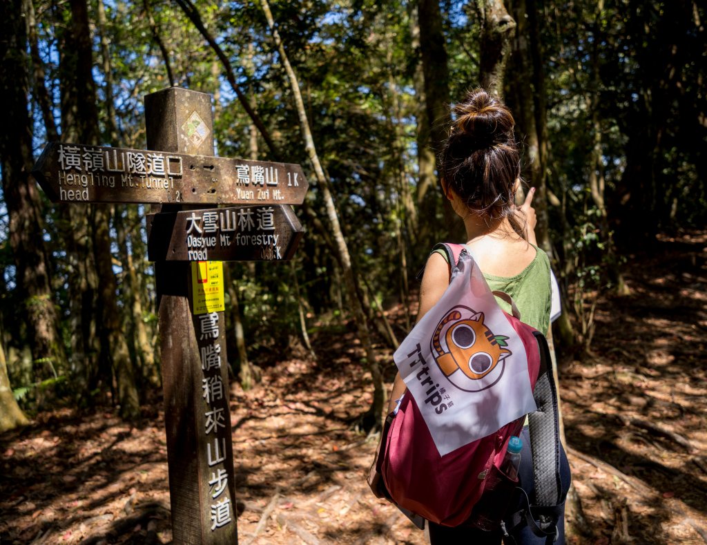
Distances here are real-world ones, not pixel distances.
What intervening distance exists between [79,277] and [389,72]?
17.5ft

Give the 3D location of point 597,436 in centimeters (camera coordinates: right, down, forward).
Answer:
(241, 162, 539)

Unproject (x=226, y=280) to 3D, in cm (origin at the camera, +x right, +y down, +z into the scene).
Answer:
(-170, 11, 736)

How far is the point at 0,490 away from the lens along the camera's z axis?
483 cm

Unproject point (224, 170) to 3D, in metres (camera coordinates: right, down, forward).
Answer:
(-0.65, -0.51, 2.73)

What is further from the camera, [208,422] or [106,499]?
[106,499]

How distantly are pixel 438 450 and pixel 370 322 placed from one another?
870 cm

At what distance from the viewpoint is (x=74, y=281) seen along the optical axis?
7.54 meters

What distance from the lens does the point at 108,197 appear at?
236 centimetres

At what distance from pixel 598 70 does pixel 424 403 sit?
10131 millimetres

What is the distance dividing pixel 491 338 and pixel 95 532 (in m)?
3.63

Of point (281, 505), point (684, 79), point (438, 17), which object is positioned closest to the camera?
point (281, 505)

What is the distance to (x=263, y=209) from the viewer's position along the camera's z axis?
101 inches

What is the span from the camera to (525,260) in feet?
5.93

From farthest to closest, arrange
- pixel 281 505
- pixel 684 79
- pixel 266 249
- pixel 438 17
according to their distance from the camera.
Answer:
pixel 684 79 > pixel 438 17 > pixel 281 505 > pixel 266 249

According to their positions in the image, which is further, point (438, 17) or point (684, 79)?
point (684, 79)

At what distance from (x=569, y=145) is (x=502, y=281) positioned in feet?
33.7

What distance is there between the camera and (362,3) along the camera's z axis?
22.9 ft

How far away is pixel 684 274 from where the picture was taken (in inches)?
374

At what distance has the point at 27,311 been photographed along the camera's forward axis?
7105 millimetres

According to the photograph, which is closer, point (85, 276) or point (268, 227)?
point (268, 227)

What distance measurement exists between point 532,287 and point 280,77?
18.3 ft

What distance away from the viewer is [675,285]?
920cm
